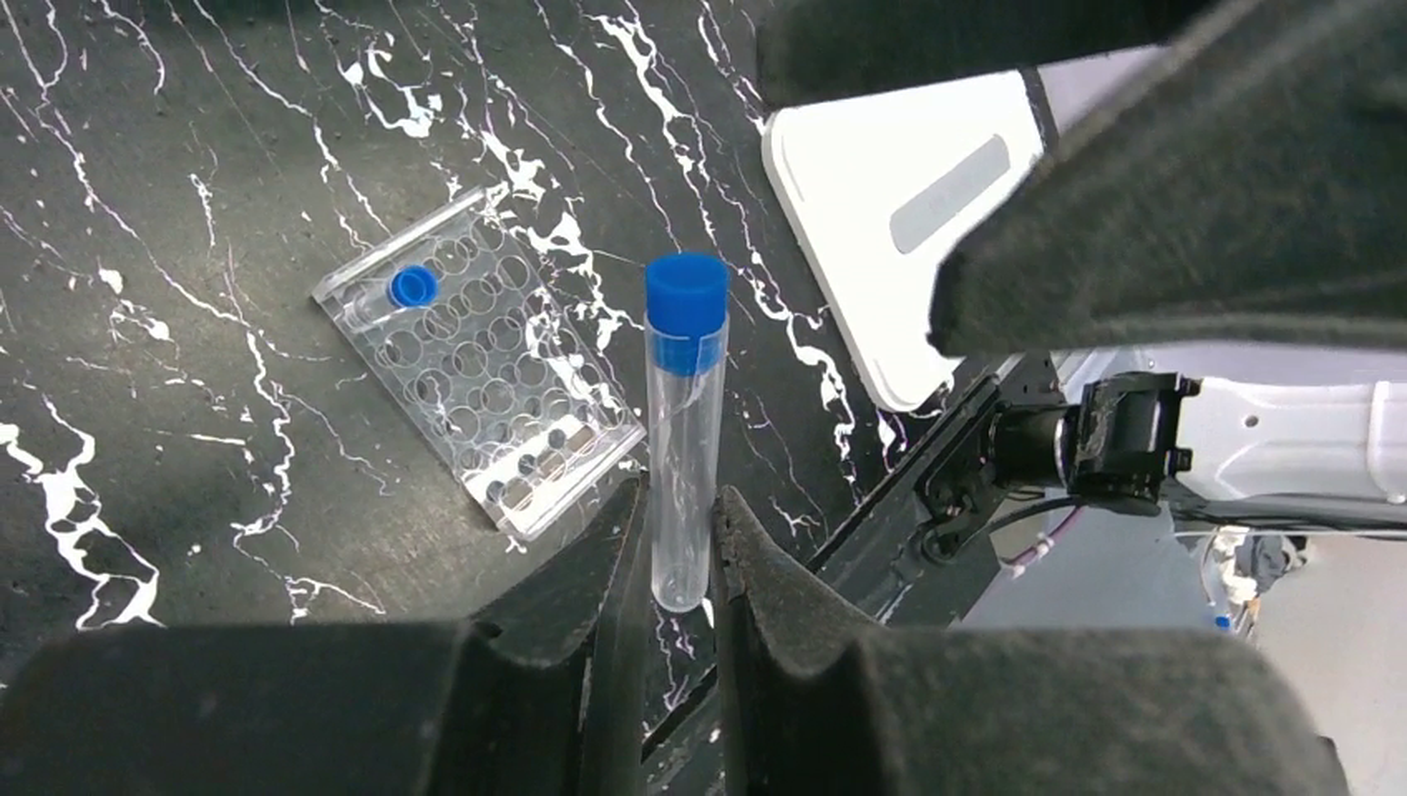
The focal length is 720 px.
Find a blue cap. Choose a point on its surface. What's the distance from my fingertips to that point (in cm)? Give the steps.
Where the fingertips would meet: at (679, 490), depth ≈ 14.9 cm
Blue cap: at (686, 277), depth ≈ 10.7 cm
Forward = object depth - fingertip depth = 10.7 - 14.9 = -4.2 cm
Right of the fingertips ≈ 0.2 cm
Down from the fingertips ≈ -3.7 cm
Total distance = √(forward² + right² + down²) = √((-4.2)² + 0.2² + (-3.7)²) = 5.6 cm
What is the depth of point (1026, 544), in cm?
58.5
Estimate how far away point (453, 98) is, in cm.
32.5
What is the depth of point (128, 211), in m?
0.256
